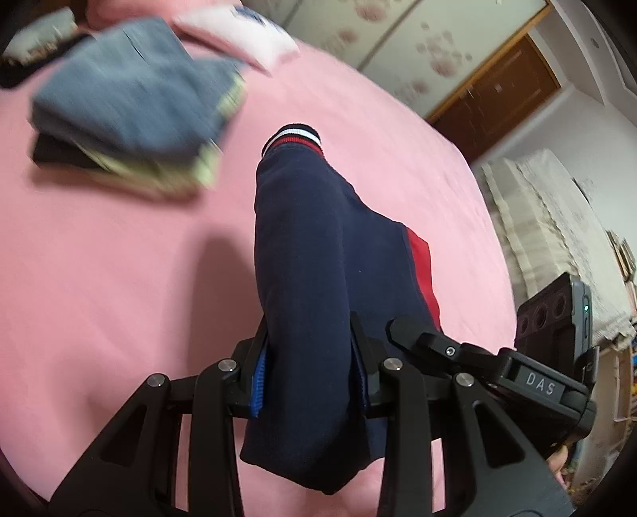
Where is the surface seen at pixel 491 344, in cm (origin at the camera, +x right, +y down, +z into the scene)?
(59.0, 28.7, 62.6)

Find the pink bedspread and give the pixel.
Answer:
(99, 278)

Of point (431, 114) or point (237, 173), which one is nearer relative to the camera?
point (237, 173)

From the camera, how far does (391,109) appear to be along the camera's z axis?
111.7cm

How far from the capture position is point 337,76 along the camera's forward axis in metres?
0.978

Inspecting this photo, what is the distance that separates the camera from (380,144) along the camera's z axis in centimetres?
78.0

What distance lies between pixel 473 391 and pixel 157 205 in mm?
398

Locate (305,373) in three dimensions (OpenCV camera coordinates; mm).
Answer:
(-3, 42, 84)

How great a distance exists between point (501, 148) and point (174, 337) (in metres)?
3.559

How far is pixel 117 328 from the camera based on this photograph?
0.217 m

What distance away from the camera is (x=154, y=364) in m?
0.226

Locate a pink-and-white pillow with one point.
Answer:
[242,32]

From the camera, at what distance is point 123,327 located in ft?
0.728

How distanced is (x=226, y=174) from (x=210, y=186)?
0.042 m

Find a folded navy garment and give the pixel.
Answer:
(319, 247)

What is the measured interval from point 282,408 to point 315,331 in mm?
33

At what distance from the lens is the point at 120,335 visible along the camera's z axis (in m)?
0.216

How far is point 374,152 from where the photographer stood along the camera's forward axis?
2.340 feet

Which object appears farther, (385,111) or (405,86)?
(405,86)

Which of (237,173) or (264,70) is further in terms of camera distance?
(264,70)
